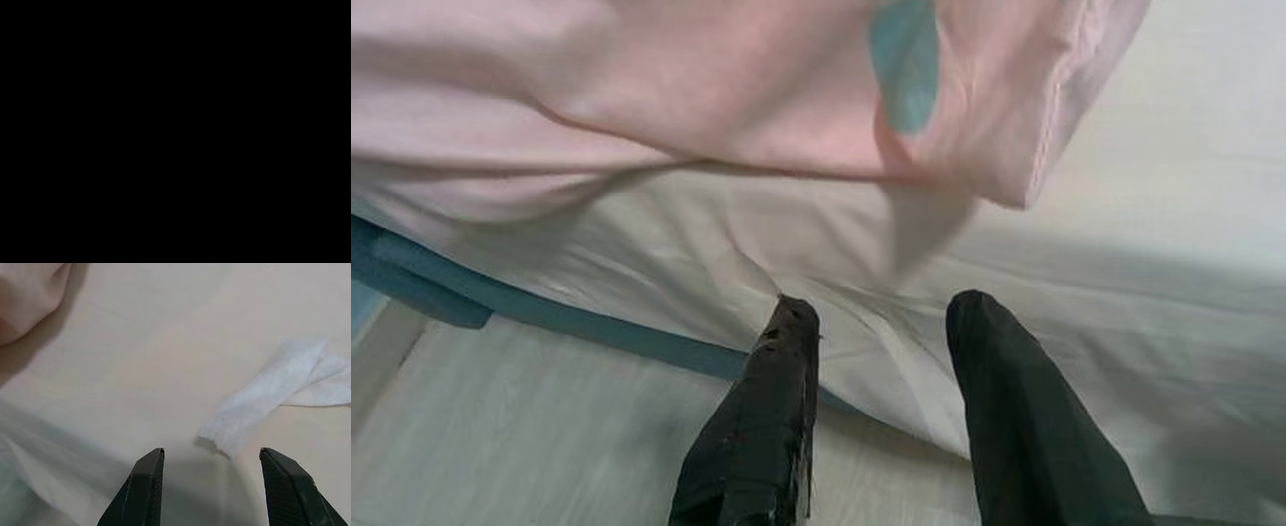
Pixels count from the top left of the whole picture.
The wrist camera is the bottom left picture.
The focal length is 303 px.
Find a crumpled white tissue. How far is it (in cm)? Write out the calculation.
Pixel: (278, 392)
Endpoints: (205, 422), (348, 362)
Size in the image = sqrt((348 - 205)^2 + (422 - 362)^2) = 155 px
Actual size: about 10.3 cm
Distance from the camera = focal length * actual size / size in the image = 303 * 10.3 / 155 = 20.1 cm
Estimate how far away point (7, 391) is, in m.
0.239
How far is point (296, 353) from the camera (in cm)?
20.6
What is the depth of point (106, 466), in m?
0.221
